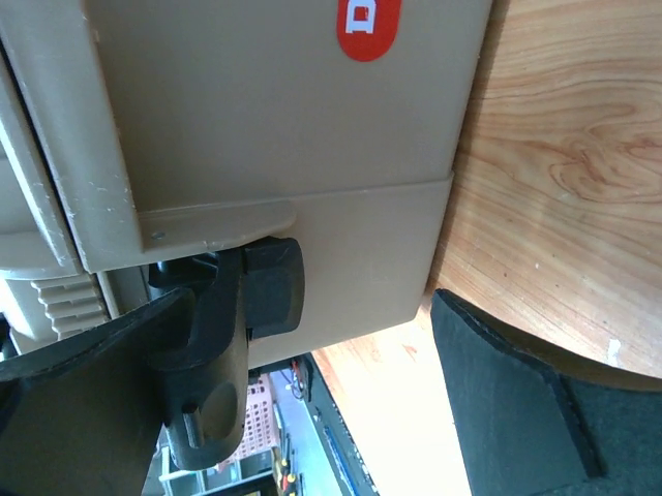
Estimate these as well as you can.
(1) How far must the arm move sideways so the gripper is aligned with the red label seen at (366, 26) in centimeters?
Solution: Right: 2.1 centimeters
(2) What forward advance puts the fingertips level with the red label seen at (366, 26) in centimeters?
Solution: Approximately 7.5 centimeters
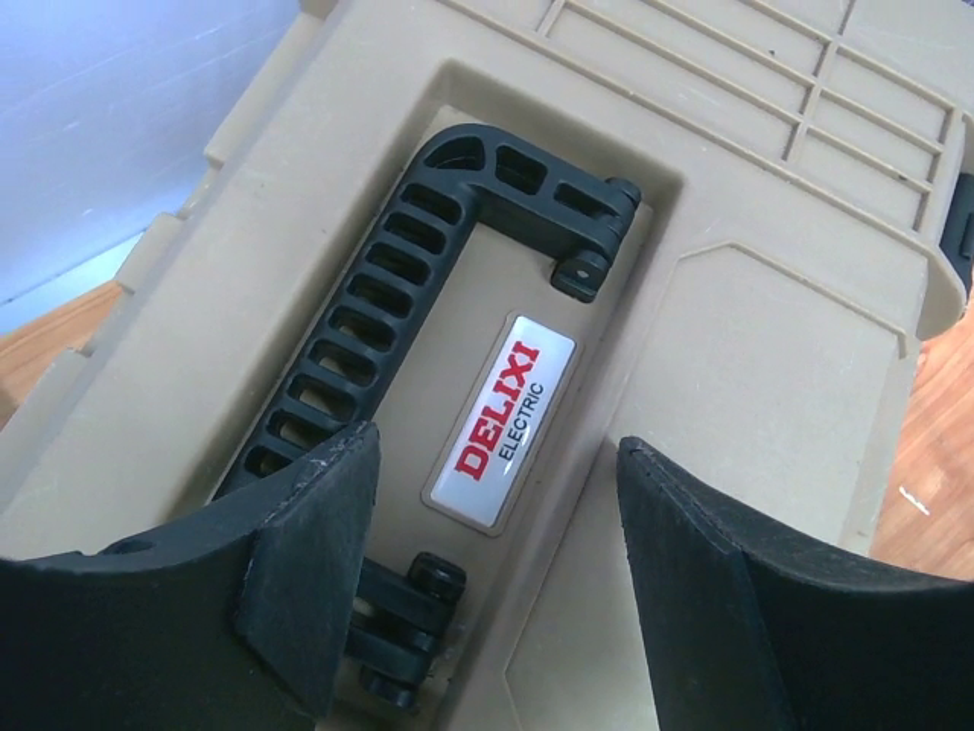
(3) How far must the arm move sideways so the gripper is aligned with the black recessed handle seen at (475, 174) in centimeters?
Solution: Left: 0.6 centimeters
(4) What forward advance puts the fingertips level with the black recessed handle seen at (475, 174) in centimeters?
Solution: Approximately 5.9 centimeters
